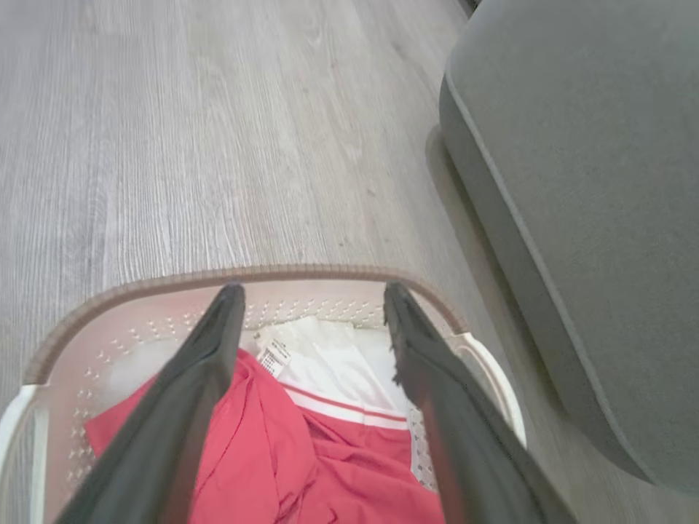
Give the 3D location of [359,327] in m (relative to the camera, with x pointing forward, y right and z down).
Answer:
(0.346, 0.009, 0.063)

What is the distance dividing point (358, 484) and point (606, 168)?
1.106 feet

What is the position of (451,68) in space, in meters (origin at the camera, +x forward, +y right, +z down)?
(0.464, 0.133, -0.255)

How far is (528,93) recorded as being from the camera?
37.2 cm

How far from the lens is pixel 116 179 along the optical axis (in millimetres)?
392

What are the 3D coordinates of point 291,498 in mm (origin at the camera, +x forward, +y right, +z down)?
(260, -43, 174)

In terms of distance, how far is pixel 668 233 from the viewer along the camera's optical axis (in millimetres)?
285

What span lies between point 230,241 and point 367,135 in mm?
277

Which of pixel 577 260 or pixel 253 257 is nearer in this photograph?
pixel 577 260

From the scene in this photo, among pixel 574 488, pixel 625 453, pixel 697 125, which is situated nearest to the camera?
pixel 697 125

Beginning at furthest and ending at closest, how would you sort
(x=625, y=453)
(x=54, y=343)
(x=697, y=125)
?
(x=625, y=453) → (x=697, y=125) → (x=54, y=343)

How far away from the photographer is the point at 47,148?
1.240 feet

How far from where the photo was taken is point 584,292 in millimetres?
349

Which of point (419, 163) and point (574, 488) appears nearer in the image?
point (574, 488)

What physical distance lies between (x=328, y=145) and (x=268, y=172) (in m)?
0.10

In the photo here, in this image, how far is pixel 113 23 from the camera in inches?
18.68

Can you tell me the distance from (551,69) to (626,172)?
0.12m

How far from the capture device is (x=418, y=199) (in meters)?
0.53

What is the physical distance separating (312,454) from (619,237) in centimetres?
31.5

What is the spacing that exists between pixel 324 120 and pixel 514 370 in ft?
1.43

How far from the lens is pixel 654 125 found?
28.5 centimetres

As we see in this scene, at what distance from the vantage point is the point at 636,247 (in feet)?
1.00

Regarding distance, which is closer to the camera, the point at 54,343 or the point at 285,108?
the point at 54,343
